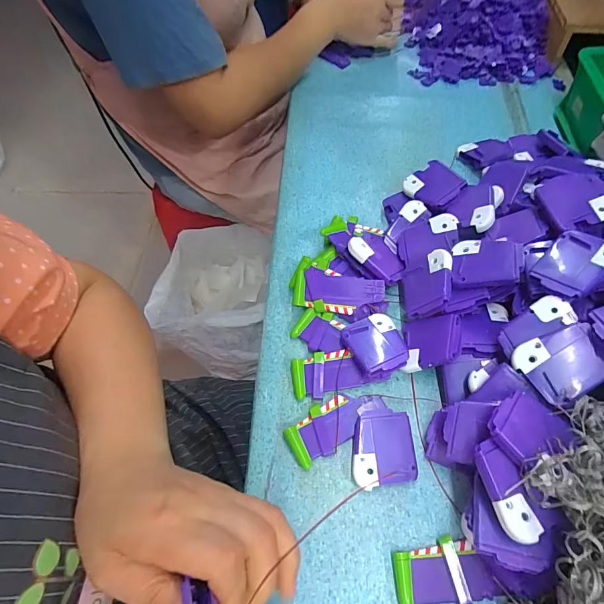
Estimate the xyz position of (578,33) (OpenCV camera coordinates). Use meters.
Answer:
(0.408, -0.391, 0.525)

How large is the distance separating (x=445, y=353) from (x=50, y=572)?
0.30m

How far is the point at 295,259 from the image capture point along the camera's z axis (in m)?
0.43

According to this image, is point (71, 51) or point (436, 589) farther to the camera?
point (71, 51)

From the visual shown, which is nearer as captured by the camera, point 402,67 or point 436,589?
point 436,589

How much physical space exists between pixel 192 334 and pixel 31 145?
149.1 cm

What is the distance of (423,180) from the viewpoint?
41.6cm

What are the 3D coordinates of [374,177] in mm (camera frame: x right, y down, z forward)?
(96, -157, 479)

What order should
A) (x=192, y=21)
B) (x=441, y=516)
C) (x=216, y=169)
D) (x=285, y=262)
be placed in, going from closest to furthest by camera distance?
(x=441, y=516)
(x=285, y=262)
(x=192, y=21)
(x=216, y=169)

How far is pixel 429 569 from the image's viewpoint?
0.847 ft

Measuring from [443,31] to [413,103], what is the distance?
14.9 centimetres

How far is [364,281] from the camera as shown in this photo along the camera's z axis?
371mm

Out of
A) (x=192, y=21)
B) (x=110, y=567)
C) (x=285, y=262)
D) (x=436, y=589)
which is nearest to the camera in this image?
(x=110, y=567)

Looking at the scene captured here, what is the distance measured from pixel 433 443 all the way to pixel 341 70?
570 millimetres

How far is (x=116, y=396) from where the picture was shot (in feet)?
0.93

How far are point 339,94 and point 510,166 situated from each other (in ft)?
0.94

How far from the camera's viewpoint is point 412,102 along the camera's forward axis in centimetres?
54.7

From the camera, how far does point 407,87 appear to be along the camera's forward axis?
1.848ft

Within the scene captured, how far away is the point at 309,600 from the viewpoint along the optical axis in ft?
0.87

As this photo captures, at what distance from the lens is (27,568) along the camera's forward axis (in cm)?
20.6

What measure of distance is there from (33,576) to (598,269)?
1.373 feet

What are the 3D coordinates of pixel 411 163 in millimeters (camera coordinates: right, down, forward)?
(147, -179, 484)

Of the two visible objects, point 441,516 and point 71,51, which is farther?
point 71,51
